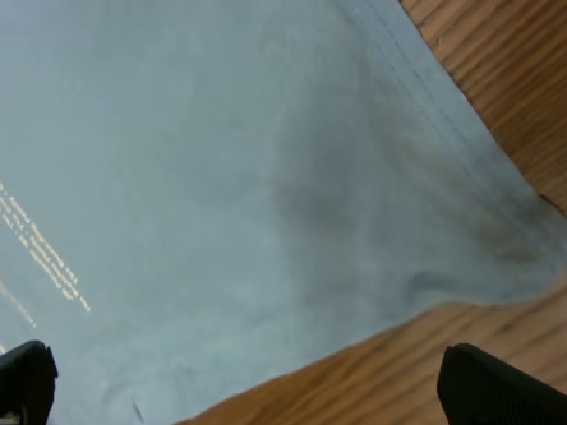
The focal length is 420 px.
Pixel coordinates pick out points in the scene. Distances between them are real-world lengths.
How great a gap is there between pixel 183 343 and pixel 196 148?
0.126 metres

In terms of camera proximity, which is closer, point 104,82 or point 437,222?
point 437,222

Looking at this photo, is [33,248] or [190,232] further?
[33,248]

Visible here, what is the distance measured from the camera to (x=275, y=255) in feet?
0.705

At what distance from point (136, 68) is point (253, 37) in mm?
66

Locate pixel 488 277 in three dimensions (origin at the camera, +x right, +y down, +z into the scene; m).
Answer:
(0.088, 0.028, 0.186)

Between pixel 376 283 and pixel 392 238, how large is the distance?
0.083ft

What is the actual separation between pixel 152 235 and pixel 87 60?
0.333ft

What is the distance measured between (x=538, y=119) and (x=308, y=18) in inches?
3.81

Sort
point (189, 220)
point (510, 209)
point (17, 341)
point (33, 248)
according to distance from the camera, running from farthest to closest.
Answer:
point (17, 341)
point (33, 248)
point (189, 220)
point (510, 209)

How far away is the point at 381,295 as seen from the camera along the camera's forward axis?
0.204 m

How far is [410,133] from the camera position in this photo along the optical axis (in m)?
0.176

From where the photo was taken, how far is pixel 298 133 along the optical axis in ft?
0.625

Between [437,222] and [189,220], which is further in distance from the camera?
[189,220]

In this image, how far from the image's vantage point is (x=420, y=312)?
20.1cm

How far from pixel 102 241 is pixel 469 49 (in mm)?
217

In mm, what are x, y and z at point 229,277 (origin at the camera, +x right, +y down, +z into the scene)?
(-30, 36, 228)

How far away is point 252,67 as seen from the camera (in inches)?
7.36

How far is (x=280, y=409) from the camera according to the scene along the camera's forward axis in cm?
24.8

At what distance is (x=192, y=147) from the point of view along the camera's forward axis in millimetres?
209

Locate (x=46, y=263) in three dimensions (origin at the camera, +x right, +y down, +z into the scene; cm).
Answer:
(-16.4, 3.5, 27.2)

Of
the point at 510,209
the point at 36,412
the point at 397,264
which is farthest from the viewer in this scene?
the point at 397,264

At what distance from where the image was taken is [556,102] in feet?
0.521
